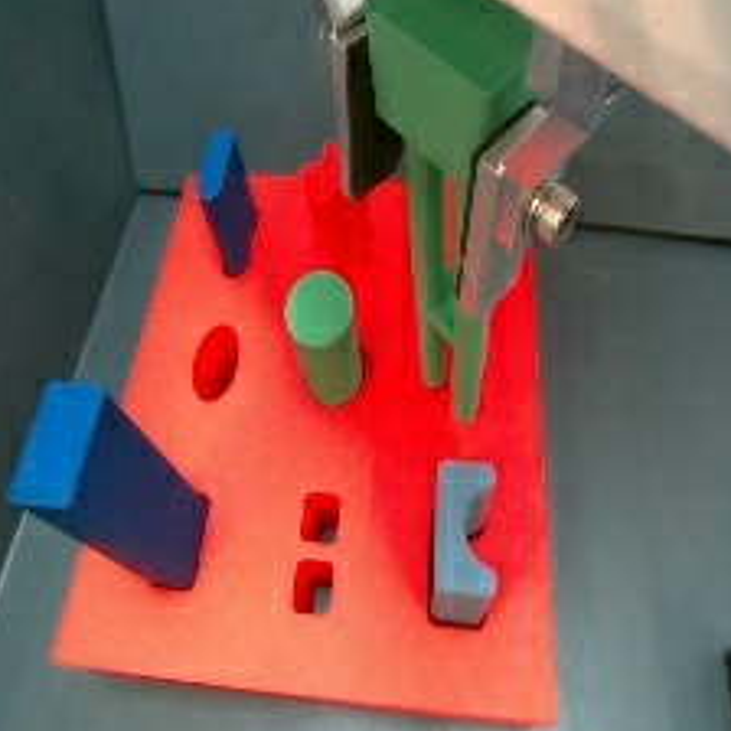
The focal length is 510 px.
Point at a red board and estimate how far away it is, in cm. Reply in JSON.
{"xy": [259, 445], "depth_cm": 27.1}
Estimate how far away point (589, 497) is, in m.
0.302
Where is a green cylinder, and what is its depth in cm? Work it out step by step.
Pixel: (321, 324)
Opposite edges: (295, 343), (356, 335)
Size in the image = sqrt((356 - 295)^2 + (343 - 335)^2) = 62 px
Physical size ≈ 3.0 cm
Distance = focal length * physical size / size in the image = 510 * 3.0 / 62 = 24.7 cm
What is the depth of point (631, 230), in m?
0.374
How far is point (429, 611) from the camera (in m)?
0.236
